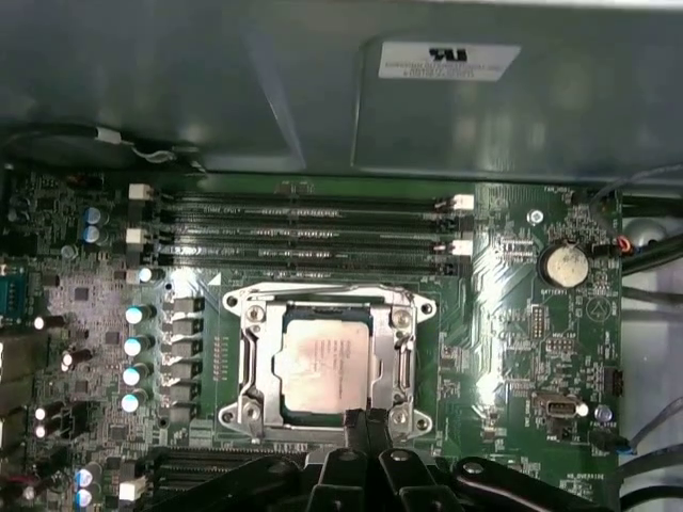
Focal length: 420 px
how far away is the green motherboard near (x=513, y=320) from the camera in this shot 208 millimetres.
Please tell me the depth of the cpu near (x=323, y=364) as seen from the camera. 200 millimetres.
Measure how far the green motherboard near (x=513, y=320) and the cpu near (x=323, y=364) are from each other. 96 millimetres.
